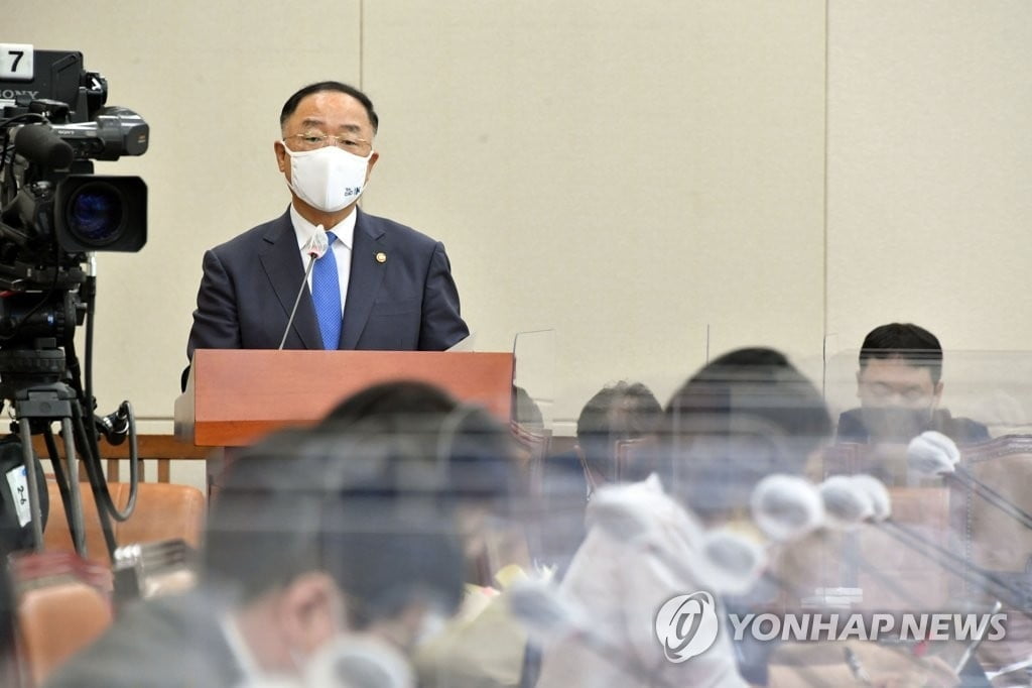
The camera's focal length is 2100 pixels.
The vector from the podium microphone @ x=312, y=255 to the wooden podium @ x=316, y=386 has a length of 0.52 m.
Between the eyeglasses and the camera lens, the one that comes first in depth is the camera lens.
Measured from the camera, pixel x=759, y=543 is 2.33 m away.
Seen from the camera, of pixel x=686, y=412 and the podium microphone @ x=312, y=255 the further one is the podium microphone @ x=312, y=255.
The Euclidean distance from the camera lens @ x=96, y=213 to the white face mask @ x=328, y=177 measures 0.98 m.
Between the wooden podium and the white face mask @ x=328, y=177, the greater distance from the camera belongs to the white face mask.
